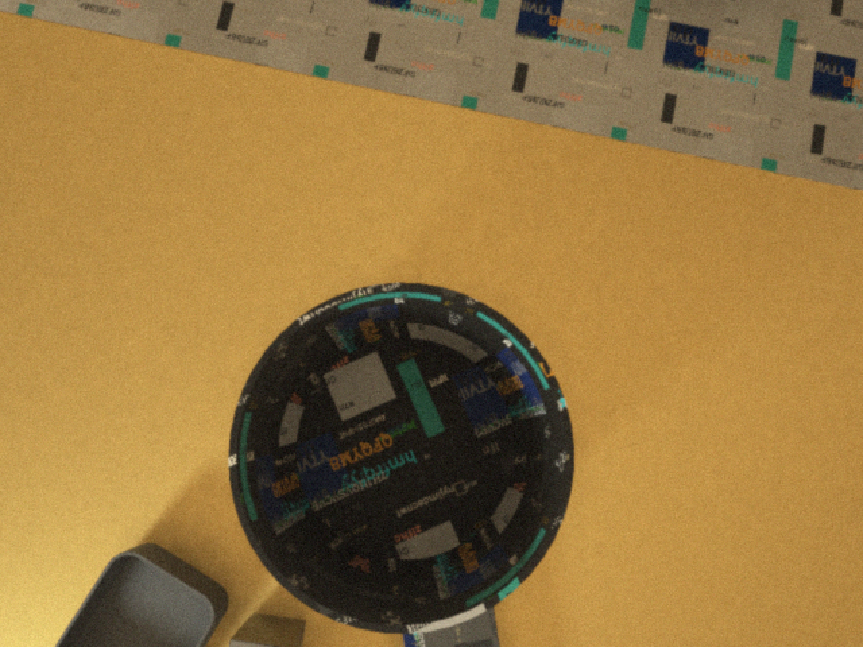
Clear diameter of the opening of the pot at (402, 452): 8.3 inches
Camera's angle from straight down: 8°
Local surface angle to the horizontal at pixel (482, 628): 0°
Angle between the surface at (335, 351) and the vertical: 11°
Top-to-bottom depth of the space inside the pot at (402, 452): 5.4 inches
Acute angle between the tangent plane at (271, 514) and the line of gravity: 5°
